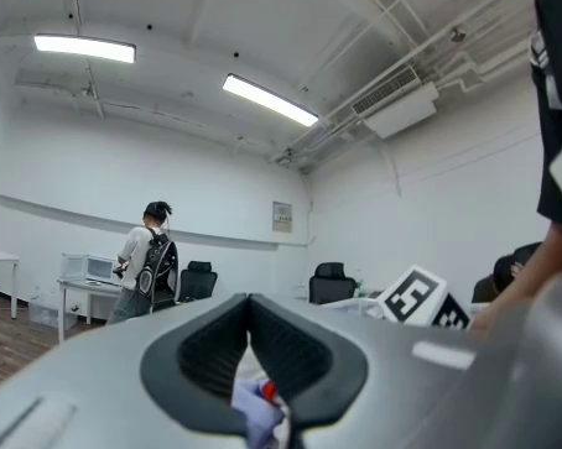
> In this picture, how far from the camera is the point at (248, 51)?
1568 millimeters.
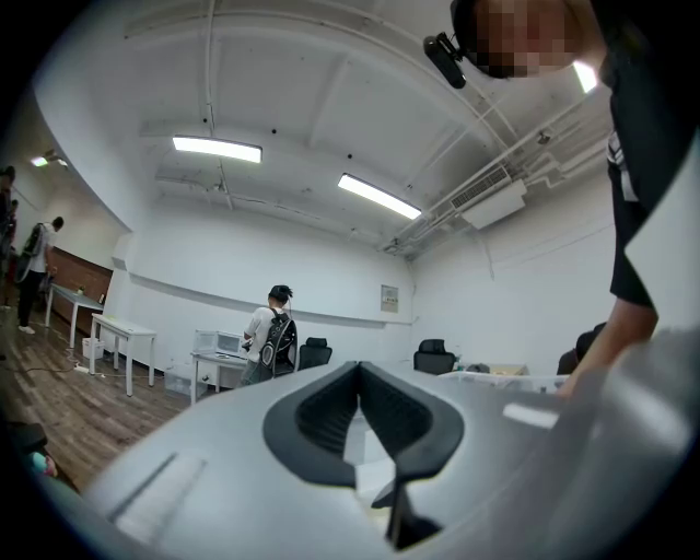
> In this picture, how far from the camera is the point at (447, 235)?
2909 millimeters.
